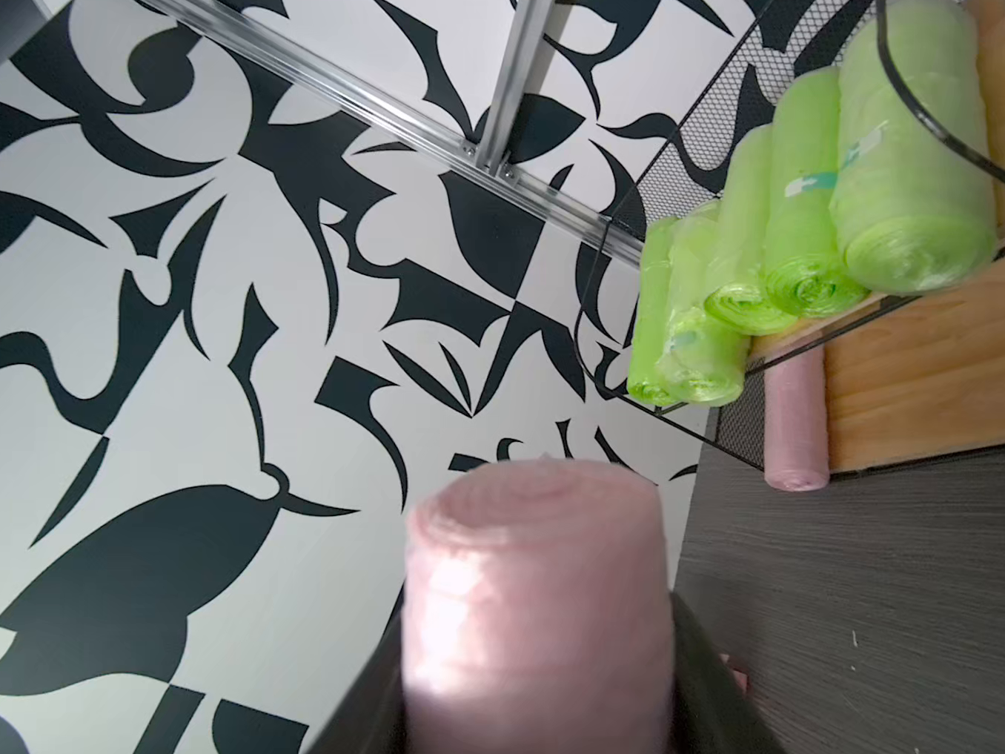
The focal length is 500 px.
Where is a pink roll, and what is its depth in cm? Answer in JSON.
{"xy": [539, 649], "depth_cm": 6.5}
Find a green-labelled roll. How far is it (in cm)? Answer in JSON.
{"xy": [811, 288], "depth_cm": 25.3}
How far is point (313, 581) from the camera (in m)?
0.53
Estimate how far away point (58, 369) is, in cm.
51.1
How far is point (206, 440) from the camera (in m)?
0.53
